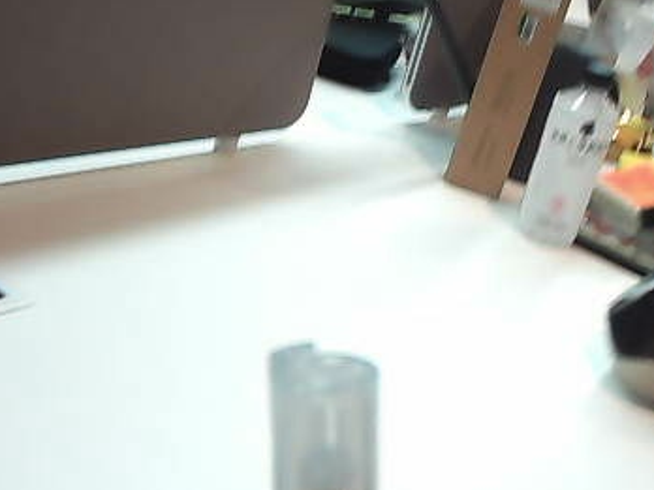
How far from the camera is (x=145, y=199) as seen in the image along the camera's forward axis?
0.74 meters

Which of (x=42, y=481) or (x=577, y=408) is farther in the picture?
(x=577, y=408)

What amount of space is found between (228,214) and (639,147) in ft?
2.20

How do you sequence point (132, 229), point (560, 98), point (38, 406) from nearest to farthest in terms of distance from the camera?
point (38, 406) < point (132, 229) < point (560, 98)

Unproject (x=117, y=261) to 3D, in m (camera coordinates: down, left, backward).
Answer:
(0.012, 0.150, -0.640)

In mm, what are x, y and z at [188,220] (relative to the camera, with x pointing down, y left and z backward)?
(-21, 113, -725)

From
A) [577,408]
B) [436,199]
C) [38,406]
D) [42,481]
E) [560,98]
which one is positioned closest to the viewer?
[42,481]

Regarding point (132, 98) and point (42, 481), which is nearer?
point (42, 481)

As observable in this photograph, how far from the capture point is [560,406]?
23.68 inches

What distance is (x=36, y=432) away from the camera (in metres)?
0.47

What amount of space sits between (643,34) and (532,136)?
47.7 cm

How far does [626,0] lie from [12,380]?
113.4 cm

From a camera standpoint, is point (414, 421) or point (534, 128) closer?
point (414, 421)

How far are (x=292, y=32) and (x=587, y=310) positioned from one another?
0.39 metres

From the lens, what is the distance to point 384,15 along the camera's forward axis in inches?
59.26

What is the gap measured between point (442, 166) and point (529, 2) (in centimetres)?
22.2

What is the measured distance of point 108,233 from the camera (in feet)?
2.21

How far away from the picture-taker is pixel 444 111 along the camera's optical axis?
3.893ft

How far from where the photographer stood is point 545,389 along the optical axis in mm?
615

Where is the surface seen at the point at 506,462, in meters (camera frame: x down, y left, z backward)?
(0.136, -0.112, -0.531)

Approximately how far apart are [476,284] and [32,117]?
381mm

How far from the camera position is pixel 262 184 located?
32.42 inches

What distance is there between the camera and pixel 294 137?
0.96 m
